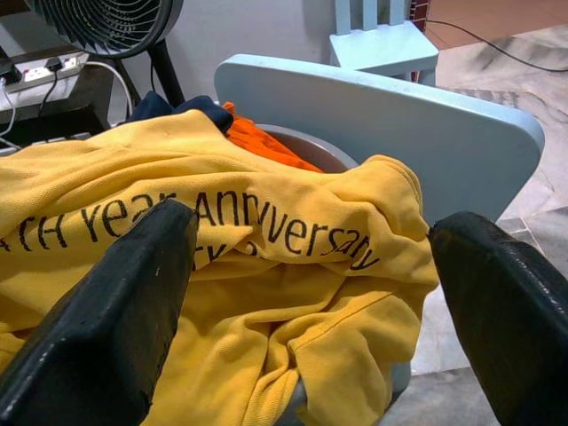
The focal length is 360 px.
So how far away from us is point <39, 280> in this picture?
Answer:
22.0 centimeters
What's the distance to the orange garment at <266, 142> from the camera position?
Answer:
37.9 centimeters
How far into the scene is point <2, 138>, counting from the camera?
Answer:
87.1 centimeters
Let me know whether point <210, 164> is farther from the camera than 50 centimeters.
Answer:
No
Depth estimate for point <421, 160>, please.
Answer:
36.5 centimeters
